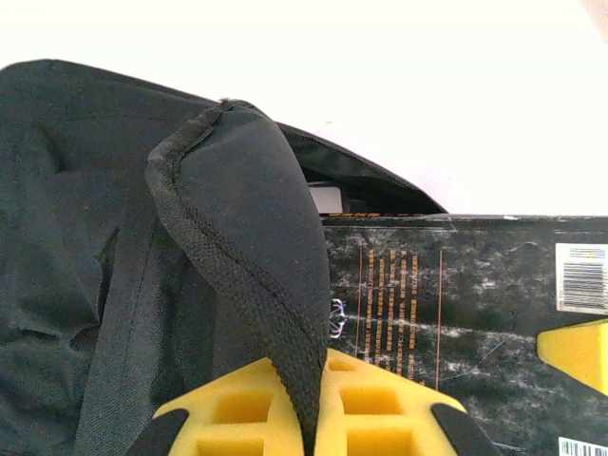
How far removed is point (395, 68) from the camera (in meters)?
0.48

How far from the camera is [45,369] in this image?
295 mm

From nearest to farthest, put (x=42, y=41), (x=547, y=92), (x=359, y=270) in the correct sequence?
(x=359, y=270)
(x=42, y=41)
(x=547, y=92)

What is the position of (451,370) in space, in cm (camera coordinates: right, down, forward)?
(8.9, 8.7, 22.5)

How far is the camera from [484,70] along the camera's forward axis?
499 millimetres

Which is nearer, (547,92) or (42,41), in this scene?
(42,41)

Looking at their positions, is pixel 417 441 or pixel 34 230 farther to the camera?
pixel 34 230

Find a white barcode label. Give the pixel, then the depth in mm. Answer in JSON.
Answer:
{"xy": [581, 277], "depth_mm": 204}

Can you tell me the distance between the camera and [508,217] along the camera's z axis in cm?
22.3

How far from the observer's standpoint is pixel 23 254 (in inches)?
12.29

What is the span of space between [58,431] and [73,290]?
0.11 m

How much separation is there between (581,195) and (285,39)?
0.43m

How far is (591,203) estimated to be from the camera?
18.95 inches

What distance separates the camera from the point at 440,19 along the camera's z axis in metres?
0.51

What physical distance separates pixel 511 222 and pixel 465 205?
0.24 meters

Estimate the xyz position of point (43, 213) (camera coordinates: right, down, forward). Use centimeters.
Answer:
(-22.5, -1.2, 31.8)

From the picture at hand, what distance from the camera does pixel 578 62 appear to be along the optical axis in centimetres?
52.8

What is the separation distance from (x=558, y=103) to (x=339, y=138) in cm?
31.9
